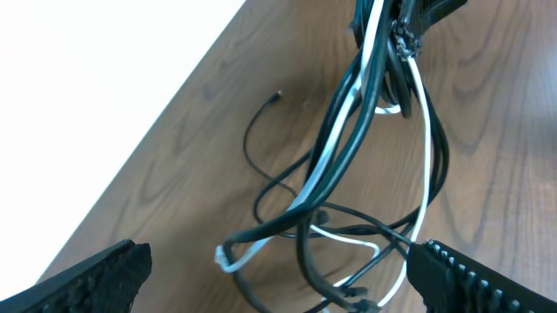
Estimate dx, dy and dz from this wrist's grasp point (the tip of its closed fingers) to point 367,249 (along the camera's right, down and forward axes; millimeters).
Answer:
(110, 82, 257)

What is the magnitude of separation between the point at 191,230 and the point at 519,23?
646 mm

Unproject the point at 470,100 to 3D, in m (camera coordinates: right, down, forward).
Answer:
(0.289, -0.086, 0.427)

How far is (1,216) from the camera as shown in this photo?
0.398 metres

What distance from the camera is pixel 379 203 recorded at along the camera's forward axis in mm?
379

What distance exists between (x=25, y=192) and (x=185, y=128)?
0.863ft

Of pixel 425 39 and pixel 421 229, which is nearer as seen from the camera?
pixel 421 229

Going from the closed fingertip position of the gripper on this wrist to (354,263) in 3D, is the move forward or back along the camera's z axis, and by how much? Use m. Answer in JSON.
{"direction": "forward", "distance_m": 0.252}

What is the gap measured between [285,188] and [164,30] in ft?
1.363

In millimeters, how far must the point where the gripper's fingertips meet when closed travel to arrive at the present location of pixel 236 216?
340

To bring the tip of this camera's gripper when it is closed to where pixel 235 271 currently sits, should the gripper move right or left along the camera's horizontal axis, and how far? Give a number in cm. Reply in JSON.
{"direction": "left", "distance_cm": 5.9}

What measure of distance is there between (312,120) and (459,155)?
8.77 inches

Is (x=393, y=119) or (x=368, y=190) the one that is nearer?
(x=368, y=190)

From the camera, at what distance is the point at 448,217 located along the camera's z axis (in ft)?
1.137

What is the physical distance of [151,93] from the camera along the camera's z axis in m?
0.575

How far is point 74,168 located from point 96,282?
1.644ft

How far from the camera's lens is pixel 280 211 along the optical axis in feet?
1.342

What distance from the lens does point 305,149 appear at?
457 mm

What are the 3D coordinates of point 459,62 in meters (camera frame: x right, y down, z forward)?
(0.300, -0.159, 0.470)

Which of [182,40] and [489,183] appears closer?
[489,183]

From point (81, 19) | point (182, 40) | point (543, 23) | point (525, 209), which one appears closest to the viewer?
point (525, 209)

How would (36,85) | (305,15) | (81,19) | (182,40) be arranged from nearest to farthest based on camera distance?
(36,85) < (81,19) < (182,40) < (305,15)

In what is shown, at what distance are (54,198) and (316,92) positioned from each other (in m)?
0.475

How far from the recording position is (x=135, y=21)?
0.514 meters

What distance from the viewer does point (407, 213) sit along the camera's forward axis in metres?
0.363

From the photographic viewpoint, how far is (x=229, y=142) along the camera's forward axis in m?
0.508

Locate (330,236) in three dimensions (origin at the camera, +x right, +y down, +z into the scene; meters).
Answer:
(0.065, 0.103, 0.367)
